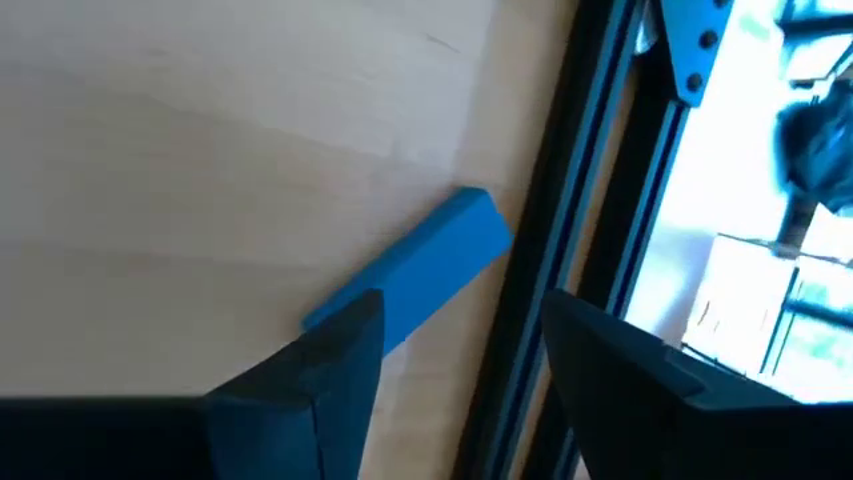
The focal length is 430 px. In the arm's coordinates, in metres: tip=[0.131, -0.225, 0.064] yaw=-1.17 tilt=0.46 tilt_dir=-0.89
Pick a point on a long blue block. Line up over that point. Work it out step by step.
Long blue block: at (436, 259)
Going straight down, the gripper lands at: (369, 243)
Offset right in the picture ≈ 0.026 m
Offset up in the picture ≈ -0.007 m
Picture right, in the arm's axes = (cos(yaw), sin(yaw)) = (cos(-1.17), sin(-1.17)) = (0.390, -0.921)
Picture up, in the arm's axes = (-sin(yaw), cos(yaw)) = (0.921, 0.390)
Move = offset right * picture right + offset up * picture up = 0.026 * (0.390, -0.921) + (-0.007) * (0.921, 0.390) = (0.004, -0.027) m
Target = tip + move = (0.131, -0.225) + (0.004, -0.027) = (0.135, -0.252) m
Distance to move = sqrt(0.004^2 + (-0.027)^2) = 0.027 m
Already lined up (within 0.02 m)? 0.027 >= 0.02, so no
